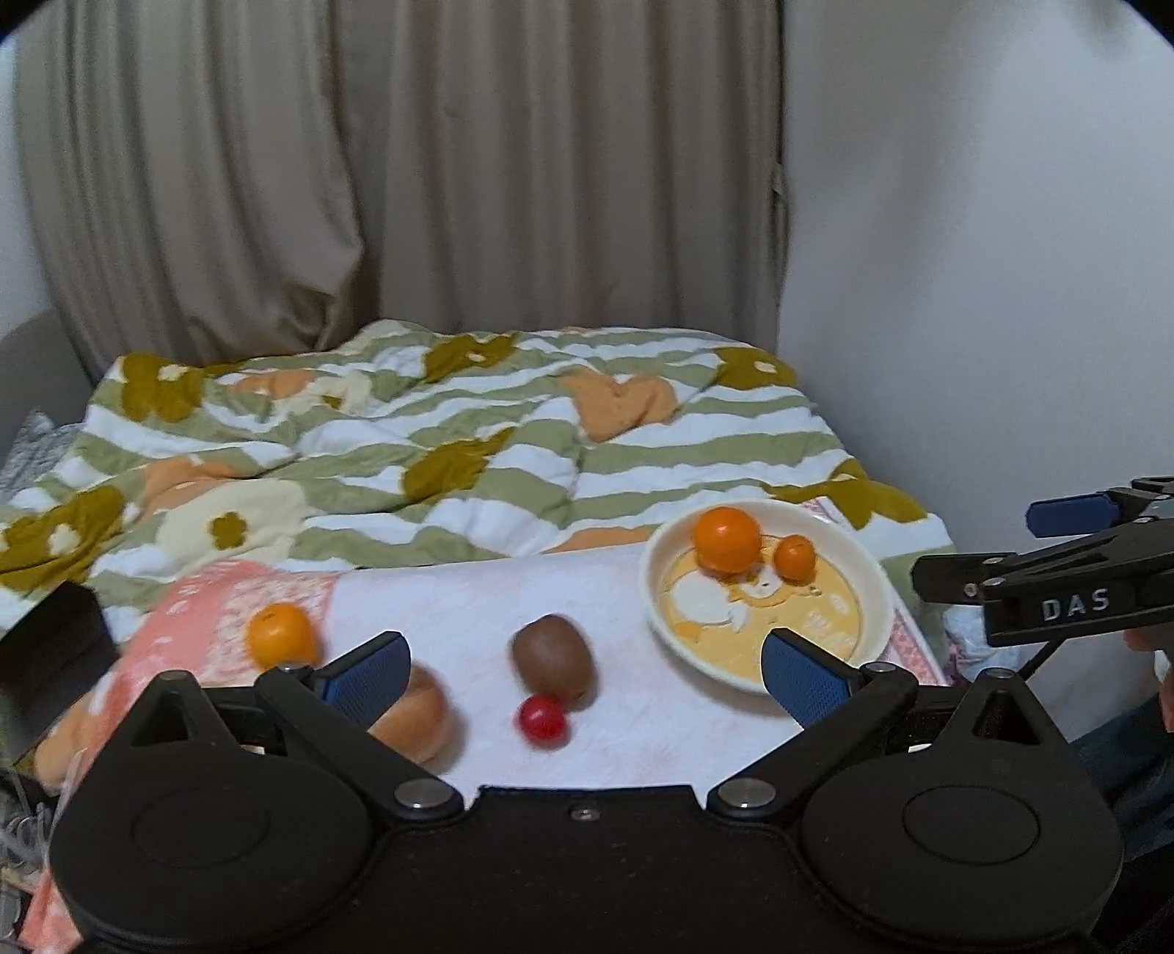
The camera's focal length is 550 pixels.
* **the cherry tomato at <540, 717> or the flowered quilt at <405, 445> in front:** The cherry tomato.
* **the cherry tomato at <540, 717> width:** 3.0 centimeters.
